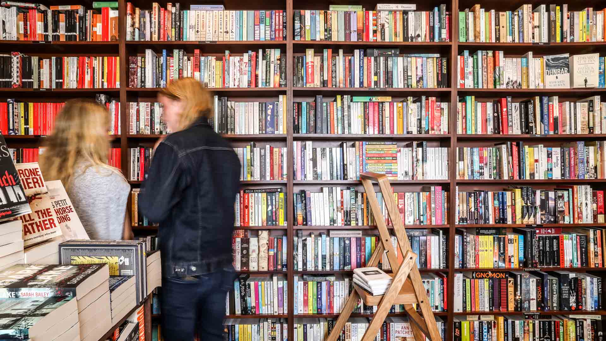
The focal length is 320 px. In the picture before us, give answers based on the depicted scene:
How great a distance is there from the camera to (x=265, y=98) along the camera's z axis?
245 cm

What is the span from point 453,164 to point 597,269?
1258mm

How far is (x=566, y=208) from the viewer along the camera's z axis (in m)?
2.22

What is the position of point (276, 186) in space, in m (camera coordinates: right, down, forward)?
(-0.20, 0.12, 2.41)

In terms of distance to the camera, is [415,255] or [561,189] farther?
[561,189]

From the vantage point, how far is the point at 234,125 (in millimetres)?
2201

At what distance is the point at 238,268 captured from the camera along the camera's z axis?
85.7 inches

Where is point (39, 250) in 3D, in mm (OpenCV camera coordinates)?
(-765, 231, 923)

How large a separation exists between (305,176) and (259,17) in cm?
115

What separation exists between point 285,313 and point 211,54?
1973 mm

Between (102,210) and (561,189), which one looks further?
(561,189)

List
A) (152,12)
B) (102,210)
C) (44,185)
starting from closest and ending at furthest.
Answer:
(44,185), (102,210), (152,12)

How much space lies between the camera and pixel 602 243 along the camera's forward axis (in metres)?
2.22

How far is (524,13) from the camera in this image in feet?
7.23

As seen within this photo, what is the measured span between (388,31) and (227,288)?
193 centimetres

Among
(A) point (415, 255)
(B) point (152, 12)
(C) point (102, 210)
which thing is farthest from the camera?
(B) point (152, 12)

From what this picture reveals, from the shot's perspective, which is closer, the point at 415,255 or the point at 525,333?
the point at 415,255

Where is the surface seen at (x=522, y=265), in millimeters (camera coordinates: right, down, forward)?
(1539, 662, 2225)

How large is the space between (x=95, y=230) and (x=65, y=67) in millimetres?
1507

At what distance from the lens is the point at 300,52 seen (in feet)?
7.80

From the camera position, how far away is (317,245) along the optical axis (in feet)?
7.29

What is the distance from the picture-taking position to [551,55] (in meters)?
2.32

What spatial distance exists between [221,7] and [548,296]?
3040 mm
